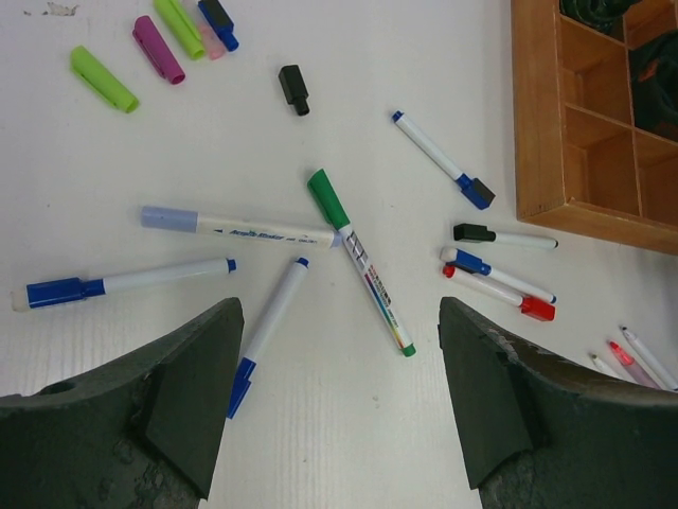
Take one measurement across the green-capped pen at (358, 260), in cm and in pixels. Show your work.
Real size ≈ 13.8 cm
Edges: (313, 174), (408, 356)
Size in the image = √((408 − 313)² + (356 − 174)²) = 205 px
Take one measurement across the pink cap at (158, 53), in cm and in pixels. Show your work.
Real size ≈ 4.2 cm
Edges: (137, 19), (176, 82)
Size in the image = √((176 − 137)² + (82 − 19)²) = 74 px
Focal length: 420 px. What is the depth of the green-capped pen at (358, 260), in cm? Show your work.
Depth = focal length × real size ÷ size in the image = 420 × 13.8 ÷ 205 = 28.3 cm
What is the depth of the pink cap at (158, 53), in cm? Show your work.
Depth = focal length × real size ÷ size in the image = 420 × 4.2 ÷ 74 = 23.8 cm
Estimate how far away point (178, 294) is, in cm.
23.9
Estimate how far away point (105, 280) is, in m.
0.22
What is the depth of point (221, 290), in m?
0.25
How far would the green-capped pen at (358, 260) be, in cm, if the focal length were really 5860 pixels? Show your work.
Depth = focal length × real size ÷ size in the image = 5860 × 13.8 ÷ 205 = 394.5 cm
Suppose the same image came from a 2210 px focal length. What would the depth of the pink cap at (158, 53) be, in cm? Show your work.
Depth = focal length × real size ÷ size in the image = 2210 × 4.2 ÷ 74 = 125.4 cm
